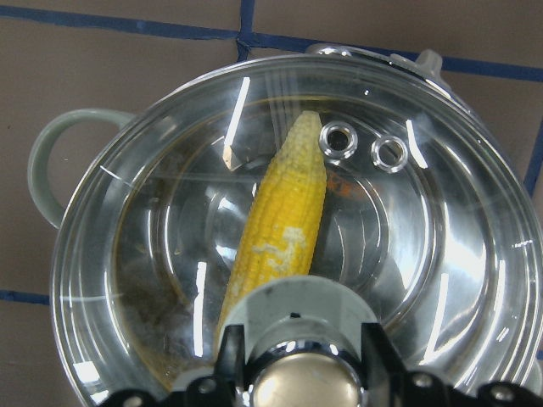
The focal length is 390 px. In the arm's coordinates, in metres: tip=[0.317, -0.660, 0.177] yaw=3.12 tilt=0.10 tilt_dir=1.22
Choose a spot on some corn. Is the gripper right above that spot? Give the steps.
Corn: at (276, 248)
Spot straight below the gripper: (303, 348)
Gap right in the image ≈ -0.013 m
Gap up in the image ≈ 0.017 m
Image right, in the arm's axes = (cos(yaw), sin(yaw)) = (cos(3.12), sin(3.12)) = (-1.000, 0.022)
Image up, in the arm's axes = (-sin(yaw), cos(yaw)) = (-0.022, -1.000)
Move = gap right × image right + gap up × image up = -0.013 × (-1.000, 0.022) + 0.017 × (-0.022, -1.000) = (0.013, -0.017) m
New position = tip + move = (0.317, -0.660) + (0.013, -0.017) = (0.330, -0.677) m
Distance to move = √(0.013² + (-0.017)²) = 0.021 m
Lined up (within 0.02 m)? 0.021 ≥ 0.02, so no
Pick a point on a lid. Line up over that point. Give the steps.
Lid: at (428, 231)
Spot straight below the gripper: (303, 348)
Gap right in the image ≈ 0.087 m
Gap up in the image ≈ 0.020 m
Image right, in the arm's axes = (cos(yaw), sin(yaw)) = (cos(3.12), sin(3.12)) = (-1.000, 0.022)
Image up, in the arm's axes = (-sin(yaw), cos(yaw)) = (-0.022, -1.000)
Move = gap right × image right + gap up × image up = 0.087 × (-1.000, 0.022) + 0.020 × (-0.022, -1.000) = (-0.087, -0.018) m
New position = tip + move = (0.317, -0.660) + (-0.087, -0.018) = (0.230, -0.678) m
Distance to move = √((-0.087)² + (-0.018)²) = 0.089 m
Lined up before the move (within 0.02 m)? 0.089 ≥ 0.02, so no
